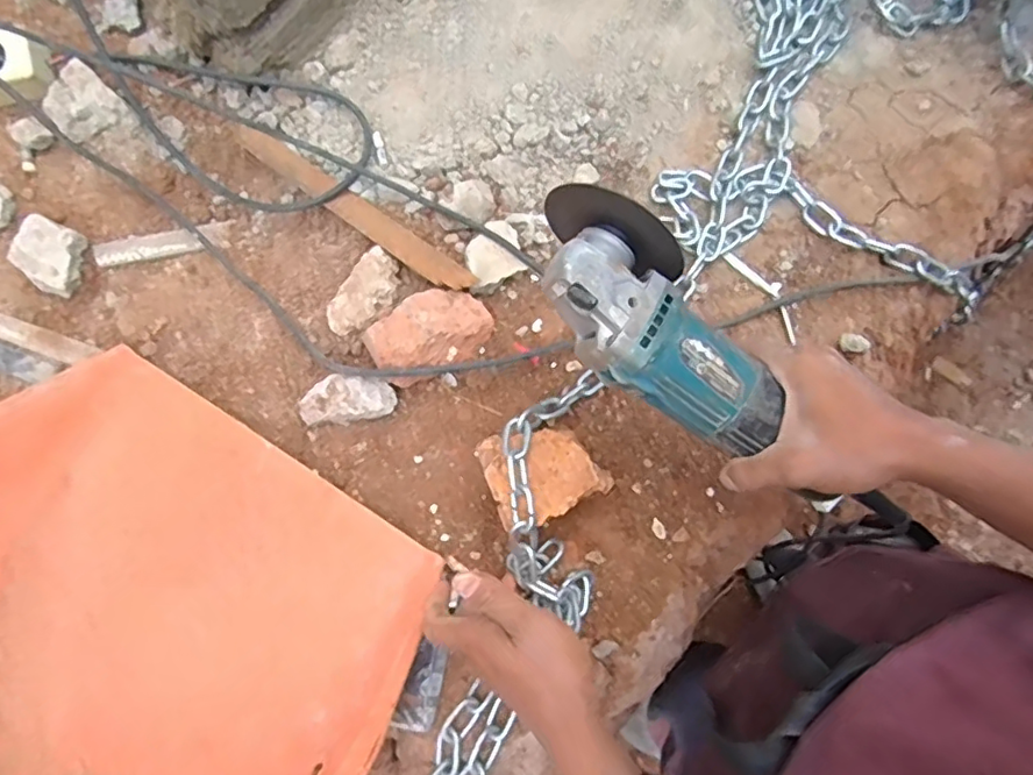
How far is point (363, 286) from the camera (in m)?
0.60
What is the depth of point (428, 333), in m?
0.57
